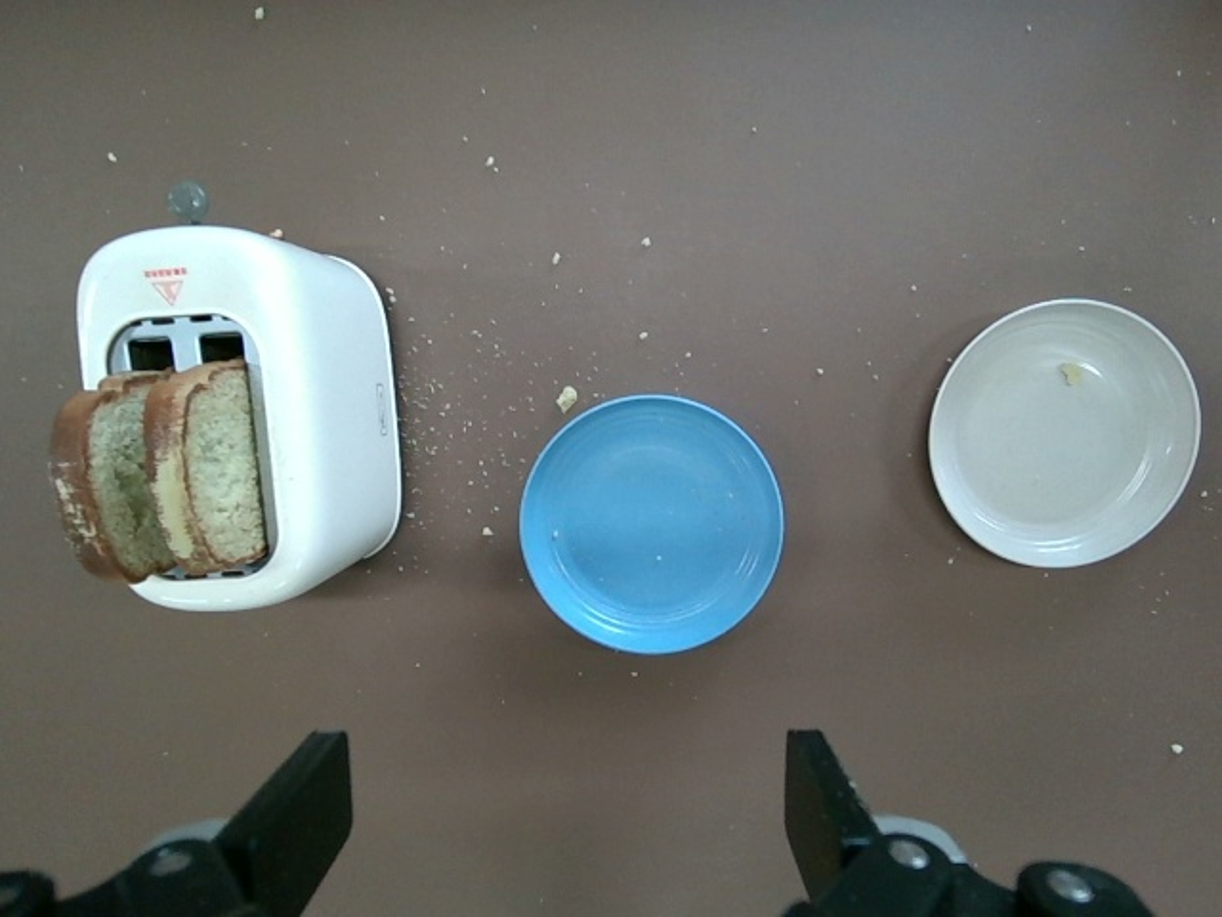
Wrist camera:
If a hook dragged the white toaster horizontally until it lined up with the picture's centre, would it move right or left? right
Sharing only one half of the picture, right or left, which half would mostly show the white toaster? left
